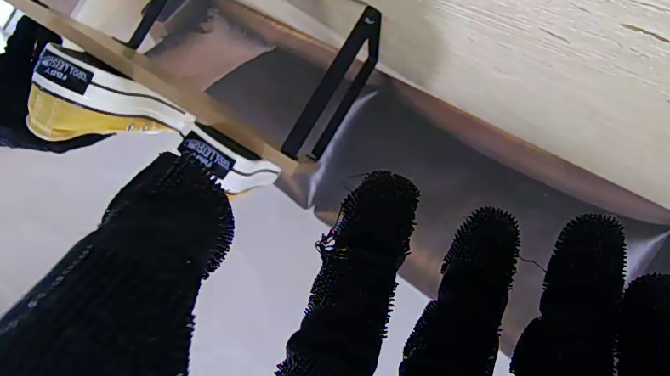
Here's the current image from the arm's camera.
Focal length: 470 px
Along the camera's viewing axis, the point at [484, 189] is fifty-four centimetres out.
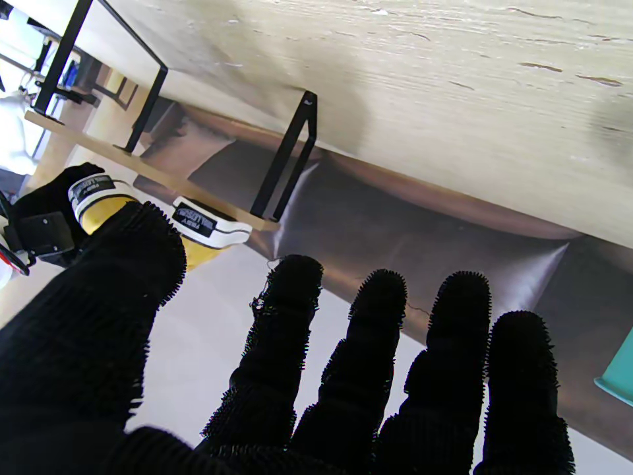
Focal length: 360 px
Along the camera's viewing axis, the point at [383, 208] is fifty-seven centimetres out.
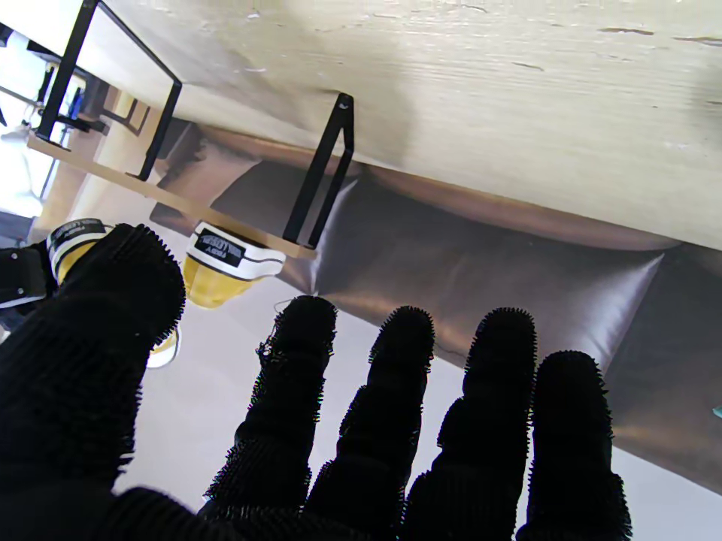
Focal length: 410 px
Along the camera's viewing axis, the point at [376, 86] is thirty-seven centimetres out.
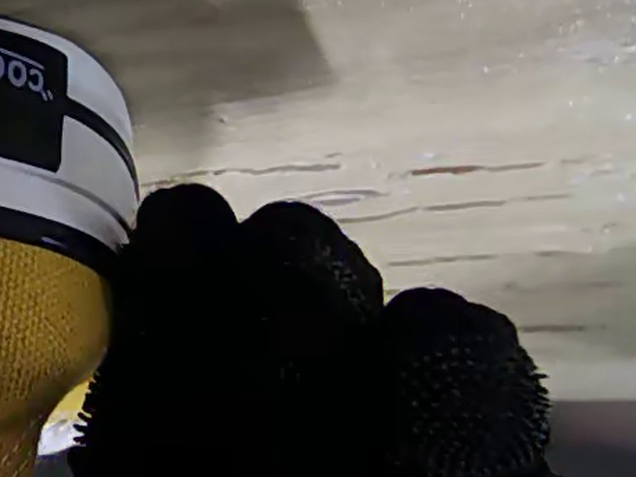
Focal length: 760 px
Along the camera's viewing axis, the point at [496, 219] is twenty centimetres out.
